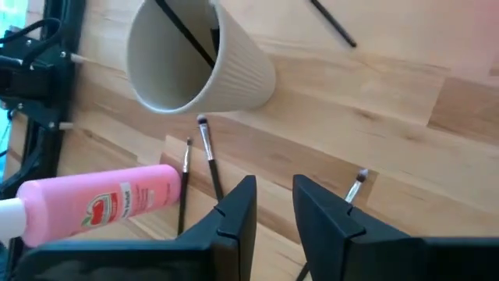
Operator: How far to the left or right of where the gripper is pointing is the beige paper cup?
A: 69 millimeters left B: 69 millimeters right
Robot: A
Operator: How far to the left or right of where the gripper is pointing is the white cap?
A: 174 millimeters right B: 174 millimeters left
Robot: B
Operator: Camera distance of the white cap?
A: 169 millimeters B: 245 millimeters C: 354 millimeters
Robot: A
